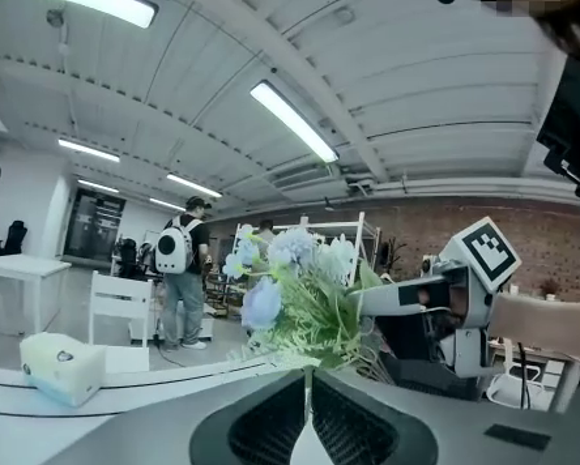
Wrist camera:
greater camera distance (pixel column 216, row 370, pixel column 434, row 161) - pixel column 434, row 161
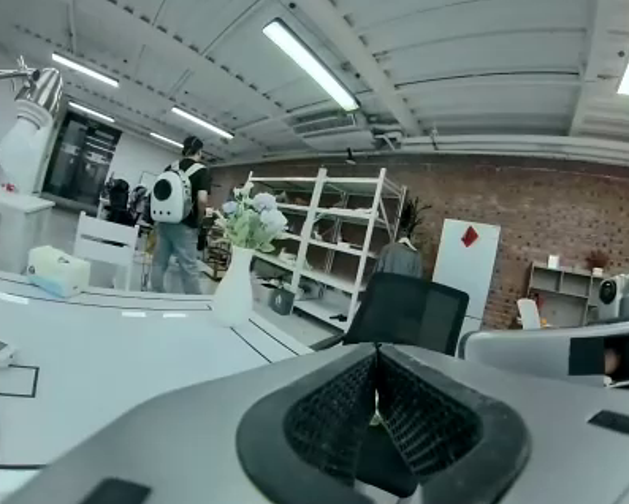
greater camera distance (pixel column 343, row 133, pixel column 211, row 330) - pixel column 343, row 133
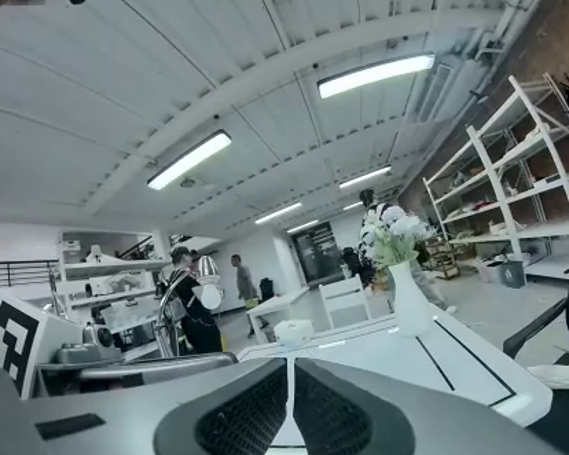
greater camera distance (pixel column 459, row 127, pixel column 215, row 252) - pixel column 215, row 252
